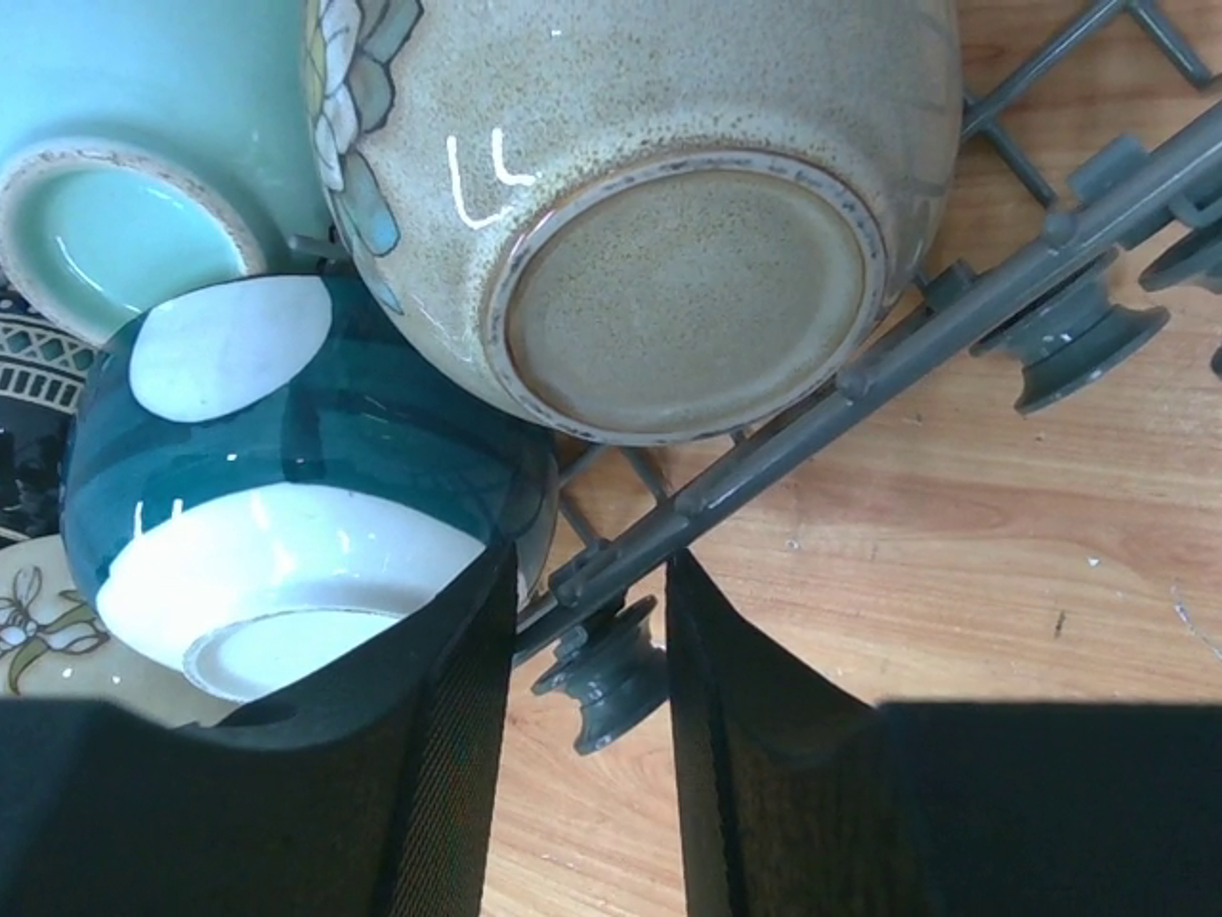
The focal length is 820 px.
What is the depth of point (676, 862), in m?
0.262
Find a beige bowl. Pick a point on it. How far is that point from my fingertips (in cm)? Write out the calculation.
Where the fingertips would meet: at (593, 562), depth ≈ 14.9 cm
Beige bowl: at (636, 180), depth ≈ 9.8 cm
Forward = object depth - fingertip depth = 9.8 - 14.9 = -5.1 cm
Right of the fingertips ≈ 0.7 cm
Down from the fingertips ≈ -5.2 cm
Distance = √(forward² + right² + down²) = √((-5.1)² + 0.7² + (-5.2)²) = 7.3 cm
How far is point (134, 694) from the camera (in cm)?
21.6
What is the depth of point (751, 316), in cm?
11.7
